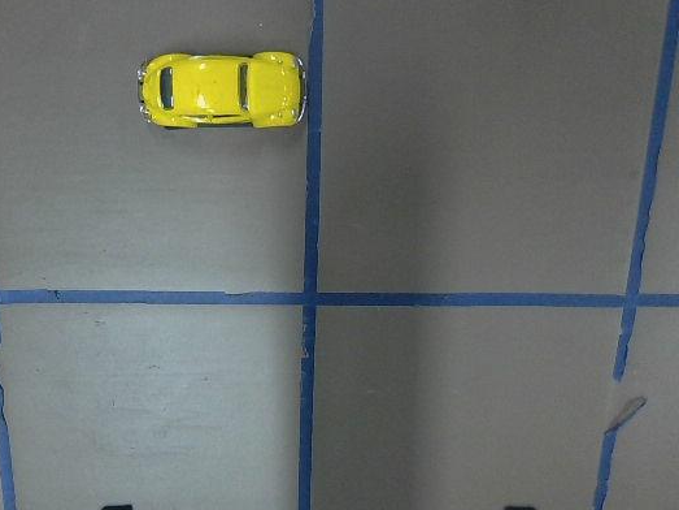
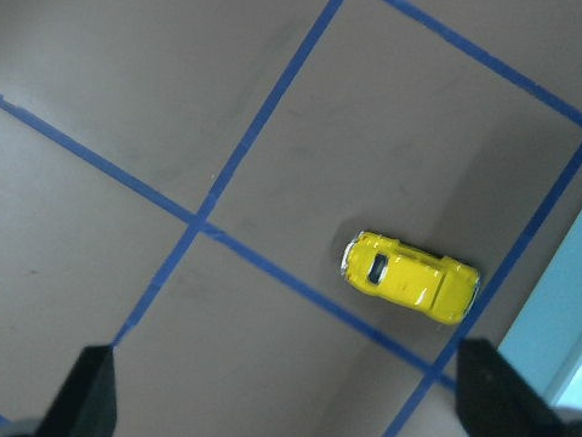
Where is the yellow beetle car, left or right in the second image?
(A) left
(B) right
B
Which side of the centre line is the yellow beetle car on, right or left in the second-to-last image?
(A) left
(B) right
A
